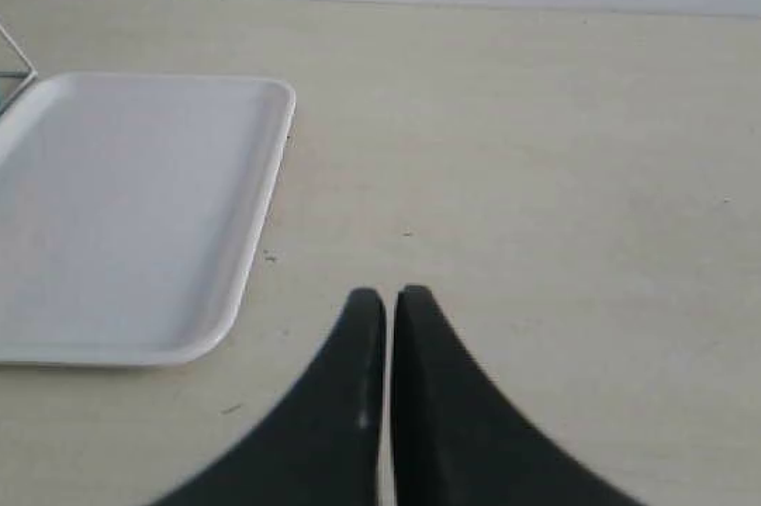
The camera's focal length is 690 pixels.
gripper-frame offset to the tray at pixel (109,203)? 6.4 in to the left / 3.8 in down / 10.6 in forward.
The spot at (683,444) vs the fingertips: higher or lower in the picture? Lower.
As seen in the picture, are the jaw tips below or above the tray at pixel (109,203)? Below.
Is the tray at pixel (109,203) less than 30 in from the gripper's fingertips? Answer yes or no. Yes.
